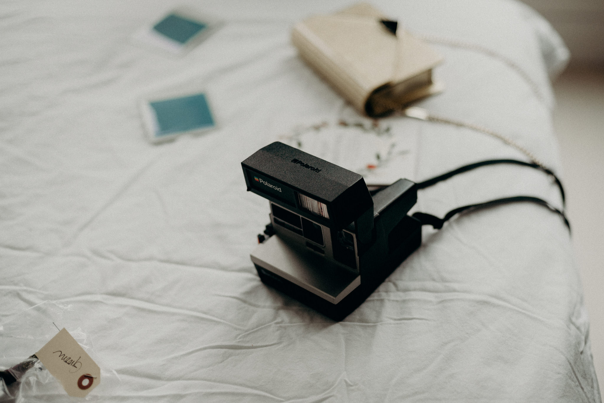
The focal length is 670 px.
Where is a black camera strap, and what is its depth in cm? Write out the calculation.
Position in the image: (490, 203)
Endpoints: (413, 215), (563, 187)
Span in the image = √((563 - 413)² + (215 - 187)²) = 153 px
Real span ≈ 16.1 cm
Depth = focal length · real span / span in the image = 670 · 16.1 / 153 = 70.5 cm
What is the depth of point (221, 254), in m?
0.68
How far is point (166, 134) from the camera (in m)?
0.82
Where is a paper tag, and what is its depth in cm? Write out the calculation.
Position in the image: (70, 364)
Endpoints: (50, 339), (91, 389)
Span in the image = √((91 - 50)² + (389 - 339)²) = 65 px
Real span ≈ 5.6 cm
Depth = focal length · real span / span in the image = 670 · 5.6 / 65 = 57.7 cm
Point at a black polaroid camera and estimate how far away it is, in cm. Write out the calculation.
Position in the image: (328, 228)
Endpoints: (242, 162), (387, 275)
Span in the image = √((387 - 242)² + (275 - 162)²) = 184 px
Real span ≈ 16.3 cm
Depth = focal length · real span / span in the image = 670 · 16.3 / 184 = 59.4 cm
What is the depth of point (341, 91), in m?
0.86
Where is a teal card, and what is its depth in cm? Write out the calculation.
Position in the image: (182, 115)
Endpoints: (156, 118), (211, 110)
Span in the image = √((211 - 156)² + (118 - 110)²) = 56 px
Real span ≈ 7.0 cm
Depth = focal length · real span / span in the image = 670 · 7.0 / 56 = 83.8 cm
